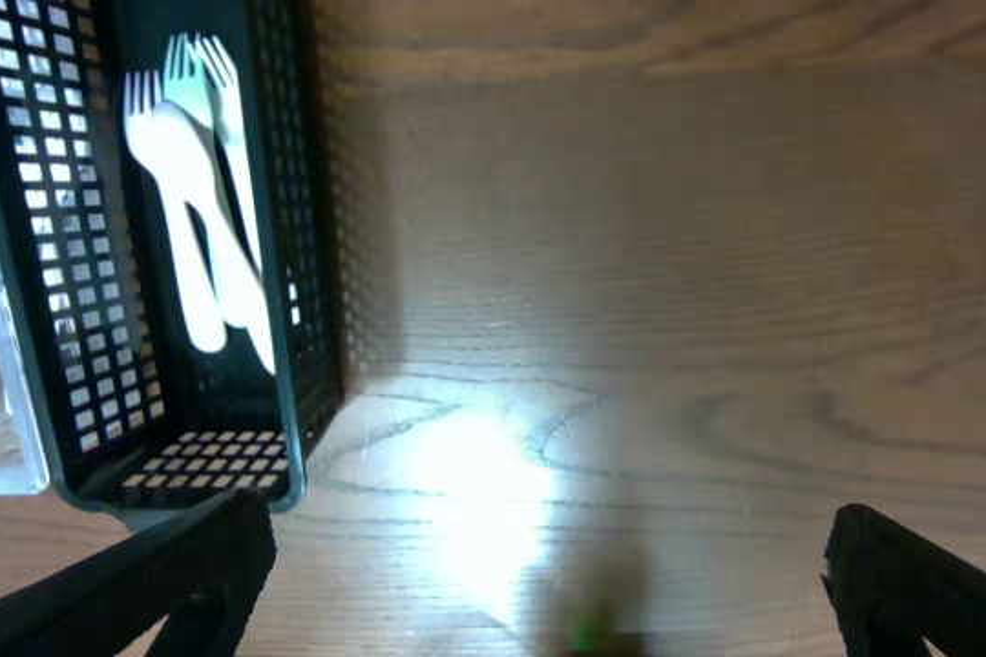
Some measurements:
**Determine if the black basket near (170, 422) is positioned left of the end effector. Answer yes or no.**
Yes.

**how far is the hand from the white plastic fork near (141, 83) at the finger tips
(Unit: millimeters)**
roughly 352 millimeters

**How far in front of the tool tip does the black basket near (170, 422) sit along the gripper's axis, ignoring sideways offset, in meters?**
Approximately 0.222 meters.

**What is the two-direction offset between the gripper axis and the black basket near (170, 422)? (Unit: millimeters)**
Left by 224 millimeters and down by 127 millimeters.

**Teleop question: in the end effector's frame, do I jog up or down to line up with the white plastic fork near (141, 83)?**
Up.

